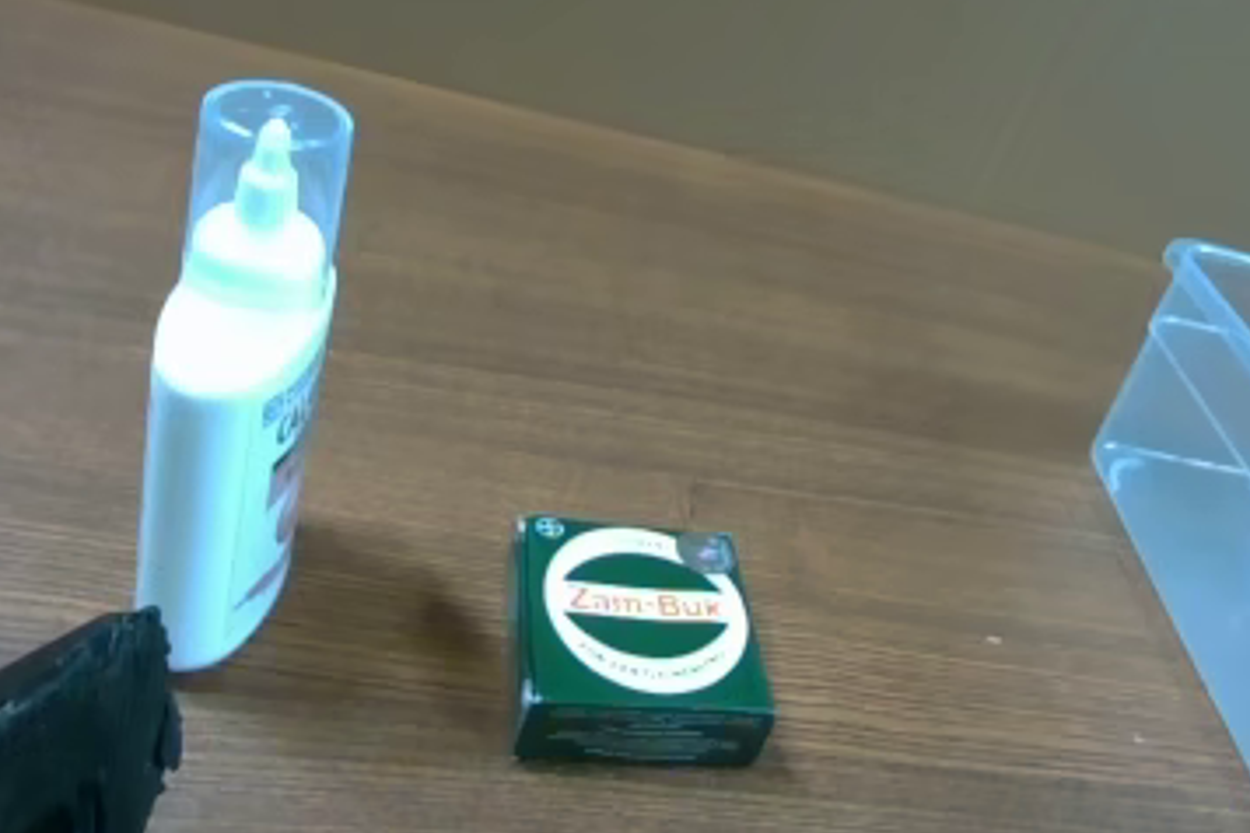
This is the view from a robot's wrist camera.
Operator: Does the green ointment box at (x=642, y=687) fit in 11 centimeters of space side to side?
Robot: Yes.
